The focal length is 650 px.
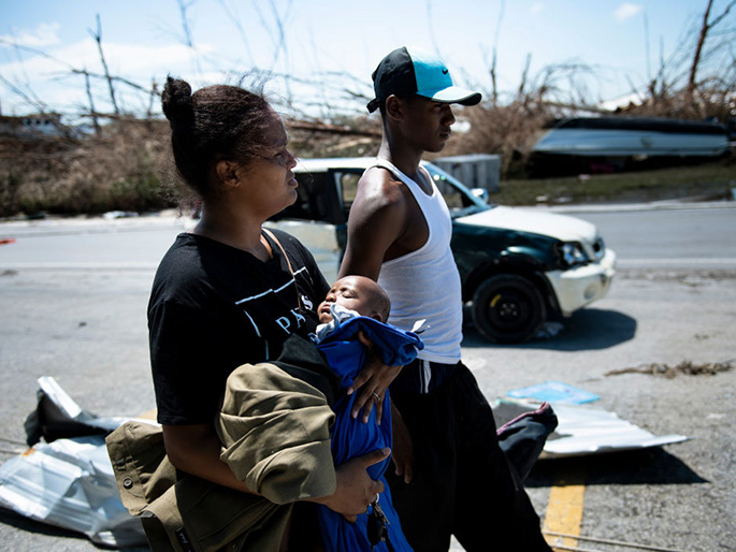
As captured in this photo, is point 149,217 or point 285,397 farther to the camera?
point 149,217

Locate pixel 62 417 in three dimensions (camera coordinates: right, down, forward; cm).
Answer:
(-167, 77, 356)

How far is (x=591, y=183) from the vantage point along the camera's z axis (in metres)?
19.2

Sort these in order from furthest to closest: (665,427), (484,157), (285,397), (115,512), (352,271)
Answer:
(484,157)
(665,427)
(115,512)
(352,271)
(285,397)

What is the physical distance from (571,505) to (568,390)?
4.94 feet

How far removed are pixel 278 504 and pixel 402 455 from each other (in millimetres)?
940

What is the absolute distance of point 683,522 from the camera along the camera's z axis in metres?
3.10

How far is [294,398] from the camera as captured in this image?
1356 millimetres

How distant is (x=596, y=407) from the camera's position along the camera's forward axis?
15.0 feet

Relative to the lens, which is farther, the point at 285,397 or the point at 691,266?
the point at 691,266

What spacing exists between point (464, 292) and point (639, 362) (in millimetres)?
1871

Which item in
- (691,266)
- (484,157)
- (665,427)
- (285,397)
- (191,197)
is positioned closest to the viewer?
(285,397)

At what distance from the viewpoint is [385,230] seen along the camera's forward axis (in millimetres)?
2240

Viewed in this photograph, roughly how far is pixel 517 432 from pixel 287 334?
1.58 metres

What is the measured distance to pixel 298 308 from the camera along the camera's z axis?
176cm

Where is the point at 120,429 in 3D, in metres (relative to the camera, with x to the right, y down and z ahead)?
(-0.68, 0.42, 1.79)

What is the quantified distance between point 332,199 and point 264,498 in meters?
5.80

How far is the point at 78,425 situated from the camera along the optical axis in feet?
11.6

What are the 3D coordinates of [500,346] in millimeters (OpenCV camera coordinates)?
(1322, 703, 6473)

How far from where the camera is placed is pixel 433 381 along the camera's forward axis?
94.3 inches

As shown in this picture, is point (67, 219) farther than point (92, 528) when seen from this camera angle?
Yes

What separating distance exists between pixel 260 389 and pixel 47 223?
23235mm

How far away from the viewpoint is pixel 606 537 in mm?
3066
